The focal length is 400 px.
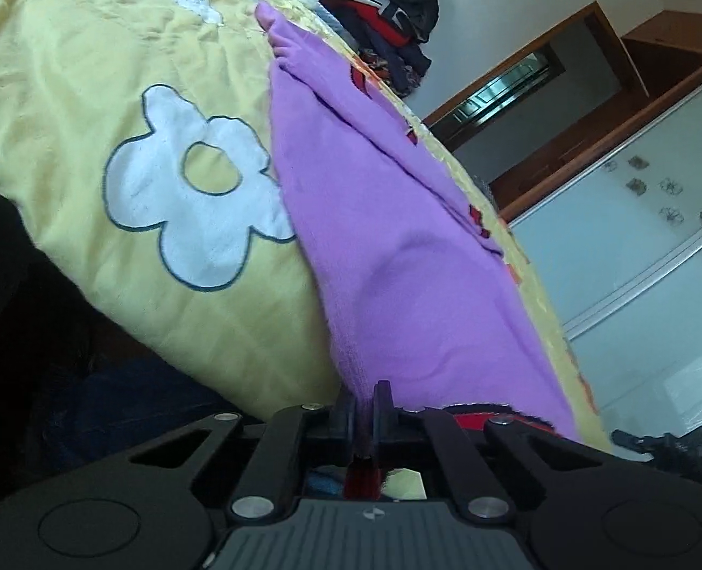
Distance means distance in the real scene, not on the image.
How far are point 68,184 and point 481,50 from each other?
283.1 cm

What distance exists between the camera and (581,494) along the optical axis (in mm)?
55

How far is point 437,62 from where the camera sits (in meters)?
2.364

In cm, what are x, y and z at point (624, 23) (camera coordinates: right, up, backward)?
(195.4, 194.3, -193.8)

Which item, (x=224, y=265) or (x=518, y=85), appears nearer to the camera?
(x=224, y=265)

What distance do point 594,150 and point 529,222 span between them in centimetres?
49.5

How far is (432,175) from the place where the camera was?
0.543 m

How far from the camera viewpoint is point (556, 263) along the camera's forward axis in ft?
4.812

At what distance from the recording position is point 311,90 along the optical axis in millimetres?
335

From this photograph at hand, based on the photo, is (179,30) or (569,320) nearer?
(179,30)

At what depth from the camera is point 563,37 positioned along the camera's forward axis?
232.6cm

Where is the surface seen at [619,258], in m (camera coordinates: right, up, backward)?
(0.956, 0.104, -1.202)

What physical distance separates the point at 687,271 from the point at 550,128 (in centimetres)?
248.3

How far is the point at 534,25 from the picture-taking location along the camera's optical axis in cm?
210.2

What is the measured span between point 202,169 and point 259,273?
0.055 m

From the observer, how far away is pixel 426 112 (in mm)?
2614

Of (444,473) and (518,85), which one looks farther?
(518,85)
